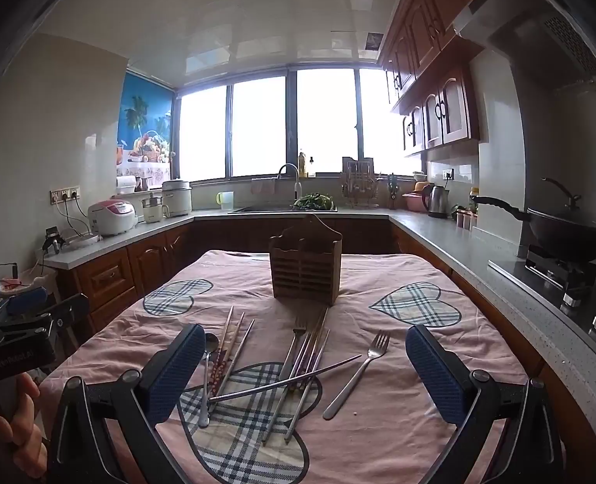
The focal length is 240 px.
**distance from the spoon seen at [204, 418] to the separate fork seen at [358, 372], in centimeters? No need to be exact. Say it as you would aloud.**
twenty-one centimetres

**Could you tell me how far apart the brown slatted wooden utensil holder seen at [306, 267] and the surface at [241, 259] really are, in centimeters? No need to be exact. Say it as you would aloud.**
thirty-eight centimetres

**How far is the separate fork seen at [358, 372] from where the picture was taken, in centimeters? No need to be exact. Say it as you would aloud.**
twenty-nine centimetres

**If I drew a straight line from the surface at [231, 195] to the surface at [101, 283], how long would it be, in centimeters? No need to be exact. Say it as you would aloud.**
one hundred thirty-five centimetres

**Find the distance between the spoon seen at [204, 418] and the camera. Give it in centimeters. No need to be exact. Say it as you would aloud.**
twenty-one centimetres

